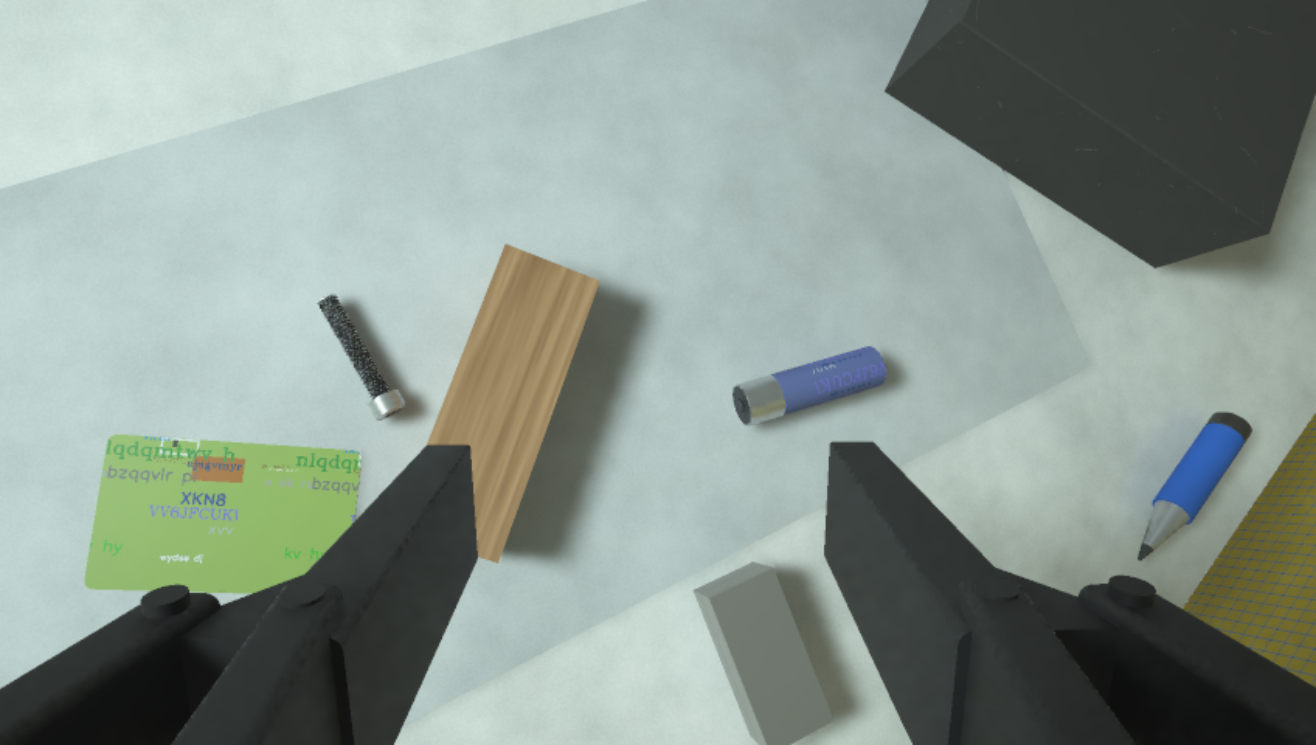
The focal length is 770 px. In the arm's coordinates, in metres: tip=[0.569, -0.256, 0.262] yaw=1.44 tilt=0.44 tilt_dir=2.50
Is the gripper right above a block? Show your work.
Block: at (512, 382)
Going straight down, the gripper lands at: (555, 488)
Offset right in the picture ≈ -0.018 m
Offset up in the picture ≈ 0.040 m
Picture right, in the arm's axes = (cos(yaw), sin(yaw)) = (cos(1.44), sin(1.44)) = (0.130, 0.991)
Picture up, in the arm's axes = (-sin(yaw), cos(yaw)) = (-0.991, 0.130)
Move = offset right × picture right + offset up × picture up = -0.018 × (0.130, 0.991) + 0.040 × (-0.991, 0.130) = (-0.042, -0.013) m
New position = tip + move = (0.569, -0.256) + (-0.042, -0.013) = (0.527, -0.269) m
Distance to move = √((-0.042)² + (-0.013)²) = 0.044 m
Lined up (within 0.02 m)? 0.044 ≥ 0.02, so no
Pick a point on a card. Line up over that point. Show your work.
Card: at (216, 512)
Going straight down, the gripper lands at: (555, 488)
Offset right in the picture ≈ -0.122 m
Offset up in the picture ≈ -0.007 m
Picture right, in the arm's axes = (cos(yaw), sin(yaw)) = (cos(1.44), sin(1.44)) = (0.130, 0.991)
Picture up, in the arm's axes = (-sin(yaw), cos(yaw)) = (-0.991, 0.130)
Move = offset right × picture right + offset up × picture up = -0.122 × (0.130, 0.991) + (-0.007) × (-0.991, 0.130) = (-0.009, -0.122) m
New position = tip + move = (0.569, -0.256) + (-0.009, -0.122) = (0.560, -0.378) m
Distance to move = √((-0.009)² + (-0.122)²) = 0.122 m
Lined up already (within 0.02 m)? 0.122 ≥ 0.02, so no
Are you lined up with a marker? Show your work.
Marker: at (1195, 478)
Going straight down, the gripper lands at: (555, 488)
Offset right in the picture ≈ 0.302 m
Offset up in the picture ≈ 0.000 m
Picture right, in the arm's axes = (cos(yaw), sin(yaw)) = (cos(1.44), sin(1.44)) = (0.130, 0.991)
Picture up, in the arm's axes = (-sin(yaw), cos(yaw)) = (-0.991, 0.130)
Move = offset right × picture right + offset up × picture up = 0.302 × (0.130, 0.991) + 0.000 × (-0.991, 0.130) = (0.039, 0.299) m
New position = tip + move = (0.569, -0.256) + (0.039, 0.299) = (0.608, 0.043) m
Distance to move = √(0.039² + 0.299²) = 0.302 m
Lined up (within 0.02 m)? 0.302 ≥ 0.02, so no
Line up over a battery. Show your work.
Battery: at (809, 385)
Going straight down, the gripper lands at: (555, 488)
Offset right in the picture ≈ 0.103 m
Offset up in the picture ≈ 0.042 m
Picture right, in the arm's axes = (cos(yaw), sin(yaw)) = (cos(1.44), sin(1.44)) = (0.130, 0.991)
Picture up, in the arm's axes = (-sin(yaw), cos(yaw)) = (-0.991, 0.130)
Move = offset right × picture right + offset up × picture up = 0.103 × (0.130, 0.991) + 0.042 × (-0.991, 0.130) = (-0.028, 0.108) m
New position = tip + move = (0.569, -0.256) + (-0.028, 0.108) = (0.541, -0.148) m
Distance to move = √((-0.028)² + 0.108²) = 0.112 m
Lined up already (within 0.02 m)? 0.112 ≥ 0.02, so no
